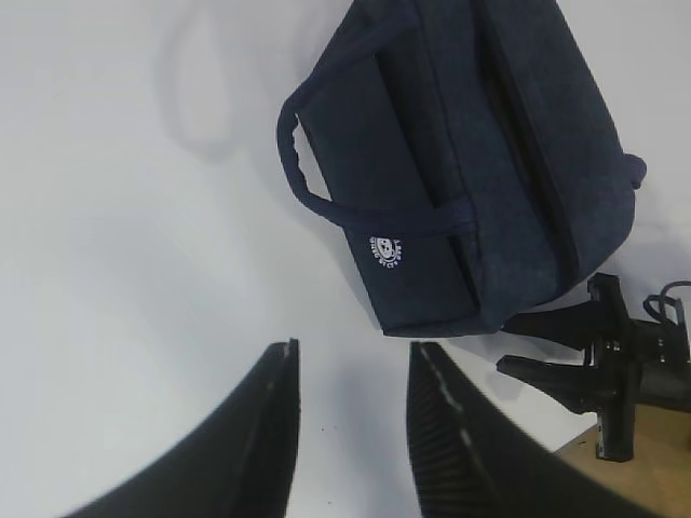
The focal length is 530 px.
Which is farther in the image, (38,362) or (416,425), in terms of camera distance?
(38,362)

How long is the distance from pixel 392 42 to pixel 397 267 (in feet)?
0.45

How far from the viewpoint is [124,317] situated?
386 mm

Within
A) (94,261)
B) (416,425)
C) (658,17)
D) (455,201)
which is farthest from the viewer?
(658,17)

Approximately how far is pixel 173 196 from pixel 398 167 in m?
0.19

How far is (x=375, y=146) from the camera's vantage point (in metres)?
0.33

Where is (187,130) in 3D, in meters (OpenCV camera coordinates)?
(-0.124, -0.088, 0.417)

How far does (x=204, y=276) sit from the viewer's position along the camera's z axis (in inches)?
15.83

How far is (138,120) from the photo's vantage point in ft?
1.34

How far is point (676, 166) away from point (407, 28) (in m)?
0.35

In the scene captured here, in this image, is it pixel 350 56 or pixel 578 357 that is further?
pixel 578 357

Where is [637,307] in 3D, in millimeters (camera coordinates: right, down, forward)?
(249, 56, 457)

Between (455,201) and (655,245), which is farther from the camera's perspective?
(655,245)

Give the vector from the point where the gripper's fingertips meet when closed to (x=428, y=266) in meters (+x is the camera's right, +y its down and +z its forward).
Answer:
(0.047, -0.021, 0.199)

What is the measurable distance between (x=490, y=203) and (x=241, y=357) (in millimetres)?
221

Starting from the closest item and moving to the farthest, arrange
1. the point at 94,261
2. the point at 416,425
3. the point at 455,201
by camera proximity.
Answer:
the point at 416,425 → the point at 455,201 → the point at 94,261

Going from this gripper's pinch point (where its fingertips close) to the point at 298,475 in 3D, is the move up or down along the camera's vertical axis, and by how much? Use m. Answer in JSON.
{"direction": "down", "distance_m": 0.137}

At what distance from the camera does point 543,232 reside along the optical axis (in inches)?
11.63

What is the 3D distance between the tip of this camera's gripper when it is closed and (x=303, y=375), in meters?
0.30

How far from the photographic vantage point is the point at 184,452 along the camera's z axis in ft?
0.25

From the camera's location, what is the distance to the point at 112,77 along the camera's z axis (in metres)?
0.41

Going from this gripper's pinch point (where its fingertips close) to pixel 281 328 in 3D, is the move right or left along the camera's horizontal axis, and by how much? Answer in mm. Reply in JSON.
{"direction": "left", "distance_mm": 52}

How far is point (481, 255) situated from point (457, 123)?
72 mm

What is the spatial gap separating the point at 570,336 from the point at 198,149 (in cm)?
31.1

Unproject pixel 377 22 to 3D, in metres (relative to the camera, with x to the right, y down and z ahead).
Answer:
(0.018, -0.127, 0.308)

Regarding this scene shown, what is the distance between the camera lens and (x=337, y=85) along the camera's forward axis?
1.122 feet

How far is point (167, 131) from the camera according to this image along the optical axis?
41.4cm
